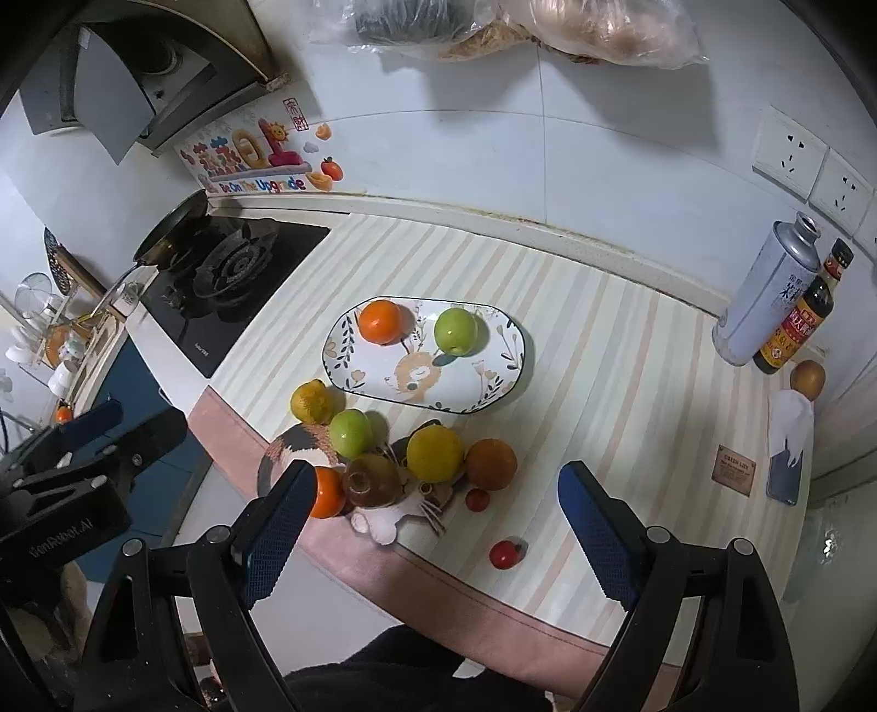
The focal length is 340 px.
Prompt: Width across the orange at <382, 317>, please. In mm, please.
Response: ~60 millimeters.

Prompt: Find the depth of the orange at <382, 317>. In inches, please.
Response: ~17.4 inches.

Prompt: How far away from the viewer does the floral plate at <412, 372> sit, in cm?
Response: ~44.8 centimeters.

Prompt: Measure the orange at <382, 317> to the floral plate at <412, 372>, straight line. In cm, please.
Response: ~8.2 centimeters.

